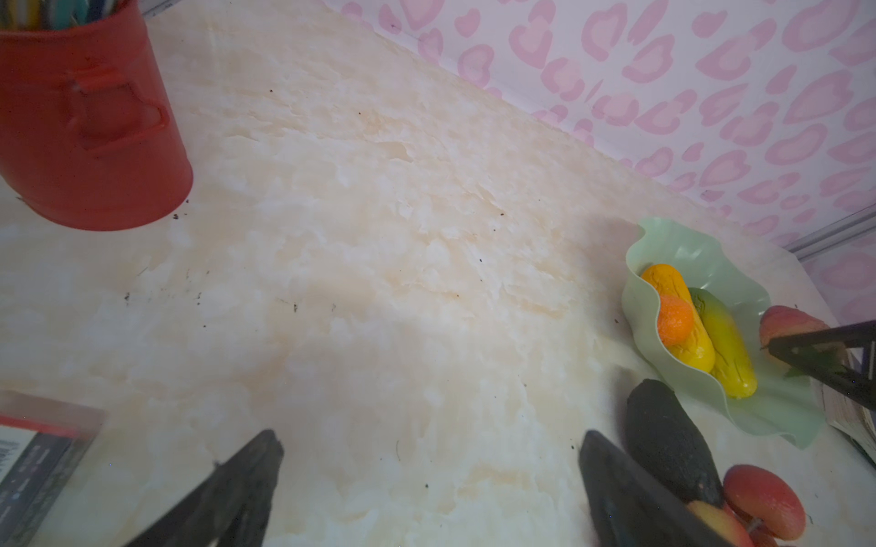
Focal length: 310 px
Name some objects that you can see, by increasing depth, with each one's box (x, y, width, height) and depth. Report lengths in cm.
1. red apple: [724, 465, 82, 75]; 18.7 cm
2. dark green avocado: [625, 379, 99, 129]; 22.3 cm
3. light green bowl: [622, 218, 203, 231]; 28.9 cm
4. small orange: [657, 294, 38, 53]; 29.2 cm
5. yellow fruit: [641, 264, 74, 108]; 29.7 cm
6. yellow fruit: [690, 288, 68, 110]; 29.9 cm

